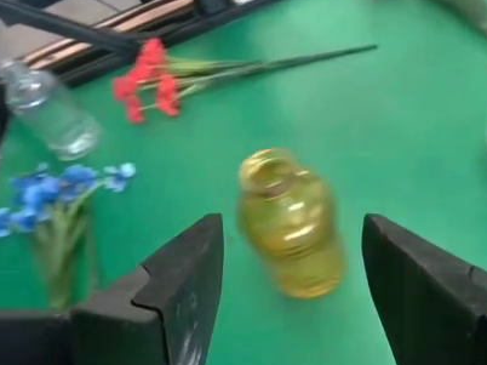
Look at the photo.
Q1. Along the approach vector, what's the offset from the TCP to the amber vase? Round it.
A1. roughly 0.12 m

Q2. aligned with the amber vase within 0.03 m? True or false?
A2. false

